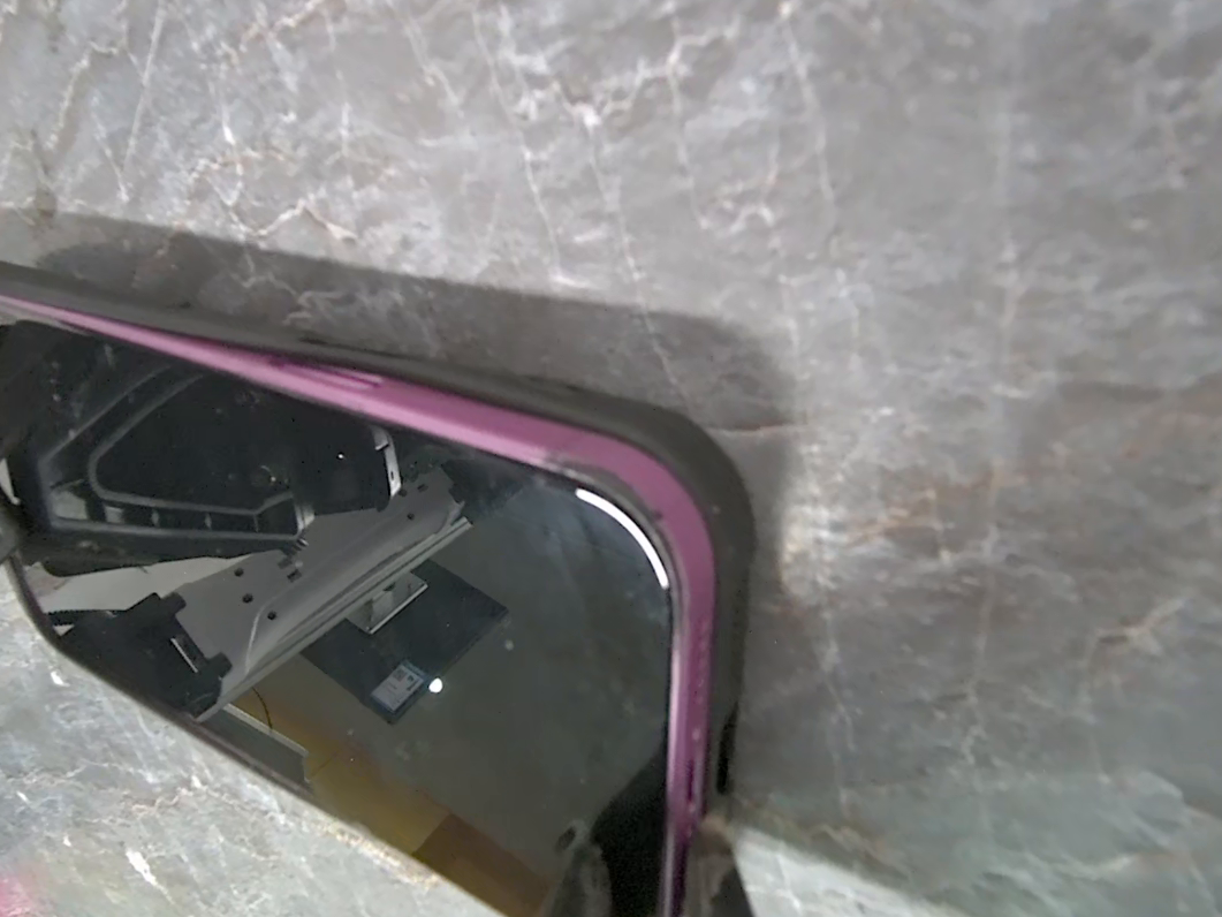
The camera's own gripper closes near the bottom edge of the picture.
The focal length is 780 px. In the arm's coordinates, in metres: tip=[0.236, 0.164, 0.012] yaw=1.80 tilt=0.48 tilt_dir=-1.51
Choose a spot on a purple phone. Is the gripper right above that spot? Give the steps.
Purple phone: at (405, 570)
Spot straight below the gripper: (639, 886)
Error right in the image ≈ -0.033 m
Error up in the image ≈ 0.032 m
Image right, in the arm's axes = (cos(yaw), sin(yaw)) = (cos(1.80), sin(1.80)) = (-0.227, 0.974)
Image up, in the arm's axes = (-sin(yaw), cos(yaw)) = (-0.974, -0.227)
Move = error right × image right + error up × image up = -0.033 × (-0.227, 0.974) + 0.032 × (-0.974, -0.227) = (-0.024, -0.039) m
Goal = tip + move = (0.236, 0.164) + (-0.024, -0.039) = (0.212, 0.125) m
Length of the move = √((-0.024)² + (-0.039)²) = 0.046 m
Lined up (within 0.02 m)? 0.046 ≥ 0.02, so no
